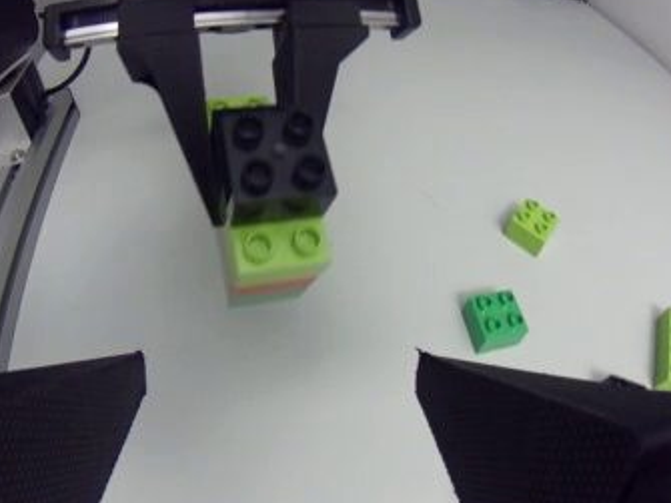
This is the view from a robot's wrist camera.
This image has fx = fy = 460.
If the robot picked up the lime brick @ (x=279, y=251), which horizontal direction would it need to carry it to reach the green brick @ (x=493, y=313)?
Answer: right
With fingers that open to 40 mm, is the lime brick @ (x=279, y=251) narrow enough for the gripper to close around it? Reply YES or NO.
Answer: YES
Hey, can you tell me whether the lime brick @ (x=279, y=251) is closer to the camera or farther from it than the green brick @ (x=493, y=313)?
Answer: closer
